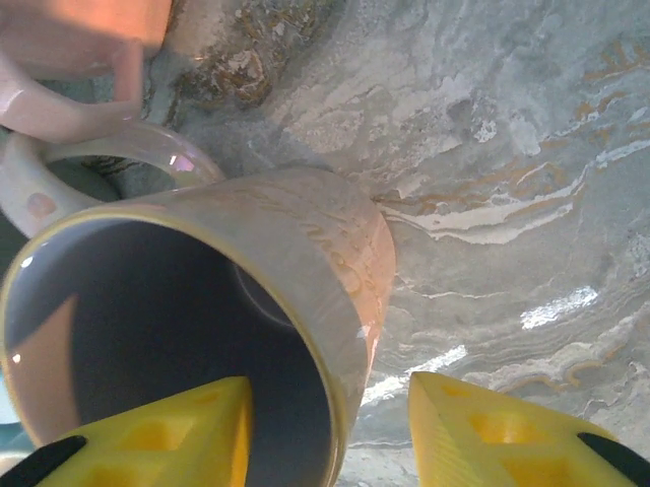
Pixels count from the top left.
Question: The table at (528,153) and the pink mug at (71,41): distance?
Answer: ~0.173 metres.

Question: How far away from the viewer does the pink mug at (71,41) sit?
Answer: ~0.132 metres.

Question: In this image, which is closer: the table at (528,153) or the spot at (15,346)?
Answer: The spot at (15,346).

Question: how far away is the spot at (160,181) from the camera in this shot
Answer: ~0.206 metres.

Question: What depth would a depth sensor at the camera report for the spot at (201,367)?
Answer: ~0.150 metres.

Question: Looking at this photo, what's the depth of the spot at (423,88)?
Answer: ~0.164 metres.

